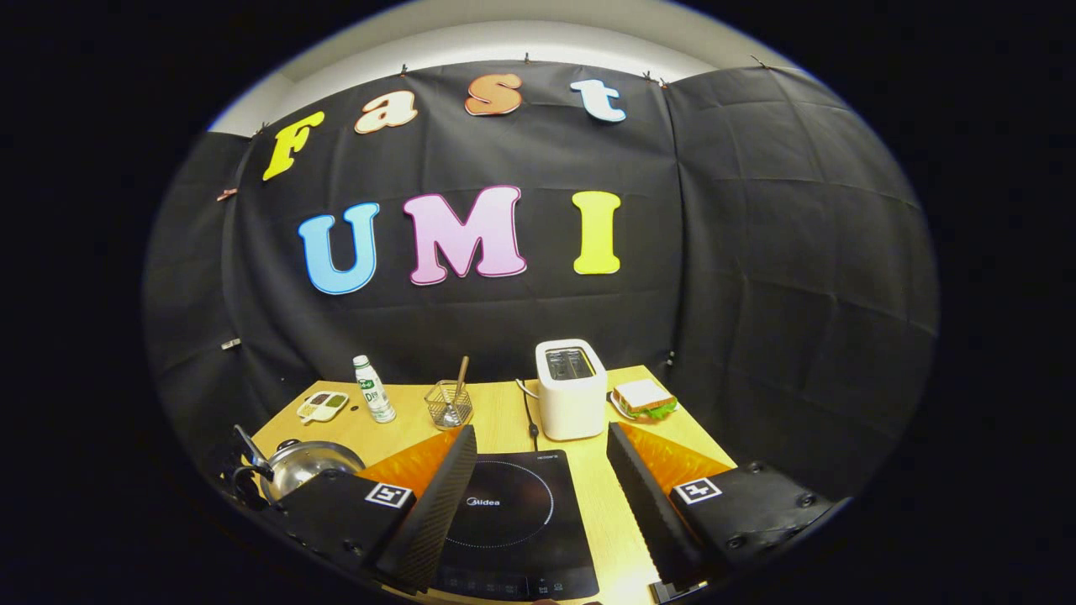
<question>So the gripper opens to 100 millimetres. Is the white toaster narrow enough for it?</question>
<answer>no</answer>
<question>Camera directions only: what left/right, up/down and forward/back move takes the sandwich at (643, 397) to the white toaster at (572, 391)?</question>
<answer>177 millimetres left, 59 millimetres up, 89 millimetres back</answer>
